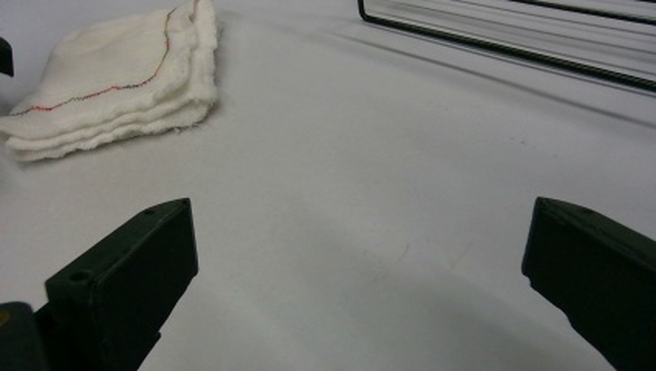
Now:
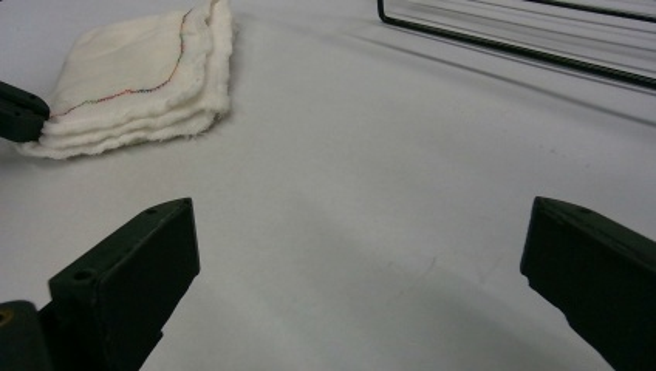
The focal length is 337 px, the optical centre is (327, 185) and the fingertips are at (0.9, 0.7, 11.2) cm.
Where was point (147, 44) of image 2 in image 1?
[132, 41]
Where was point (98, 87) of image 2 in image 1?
[84, 83]
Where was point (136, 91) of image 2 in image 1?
[123, 88]
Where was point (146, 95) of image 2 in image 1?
[132, 90]
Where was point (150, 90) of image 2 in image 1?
[137, 85]
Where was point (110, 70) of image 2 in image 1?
[97, 66]
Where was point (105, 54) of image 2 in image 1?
[91, 51]
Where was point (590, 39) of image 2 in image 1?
[574, 39]
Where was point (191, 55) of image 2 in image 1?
[176, 50]
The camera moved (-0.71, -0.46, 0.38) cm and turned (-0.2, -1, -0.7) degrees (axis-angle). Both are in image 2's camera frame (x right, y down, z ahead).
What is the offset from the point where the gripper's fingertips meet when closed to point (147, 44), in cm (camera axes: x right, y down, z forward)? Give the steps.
Match in image 1: (132, 41)
Lens distortion: small
Without the rotation = (132, 41) rotated by (0.2, 1, 0.7) degrees = (141, 39)
Parallax in x = 141 - 147 = -6 px, too small to triangulate
Depth ≈ 25.3 cm
Right of the camera = (x - centre x) × depth / focal length = (147 - 327) × 25.3 / 337 = -13.5 cm
Down from the camera = (y - centre y) × depth / focal length = (44 - 185) × 25.3 / 337 = -10.6 cm
From the fingertips = (right, down, depth) - fingertips = (-13.5, -10.6, 25.3) - (0.9, 0.7, 11.2) = (-14.4, -11.3, 14.1) cm
Would the fingertips close on that exact spot? no
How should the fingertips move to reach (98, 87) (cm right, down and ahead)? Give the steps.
Match in image 1: (84, 83)
Lens distortion: small
Without the rotation = (84, 83) rotated by (0.2, 1, 0.7) degrees = (94, 80)
Parallax in y = 80 - 87 = -7 px, too small to triangulate
Depth ≈ 23.1 cm
Right of the camera ≈ -15.9 cm
Down from the camera ≈ -6.8 cm
From the fingertips = (right, down, depth) - fingertips = (-15.9, -6.8, 23.1) - (0.9, 0.7, 11.2) = (-16.8, -7.5, 11.9) cm
Would the fingertips close on that exact spot? no
